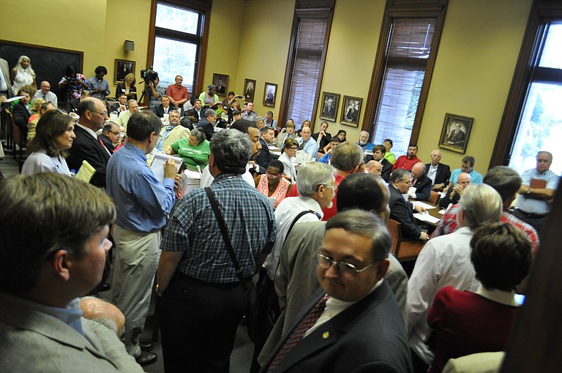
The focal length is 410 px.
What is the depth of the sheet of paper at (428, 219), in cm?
512.1
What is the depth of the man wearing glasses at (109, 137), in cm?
447.3
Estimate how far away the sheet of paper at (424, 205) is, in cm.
587.5
